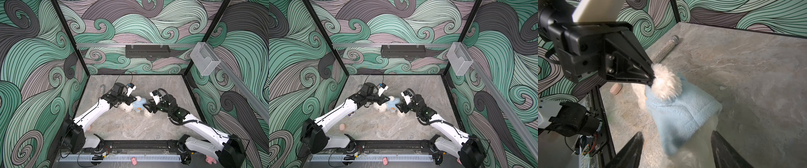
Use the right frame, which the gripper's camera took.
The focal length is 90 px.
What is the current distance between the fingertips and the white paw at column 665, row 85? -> about 5.4cm
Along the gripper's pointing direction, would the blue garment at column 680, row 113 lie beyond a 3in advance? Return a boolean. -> false
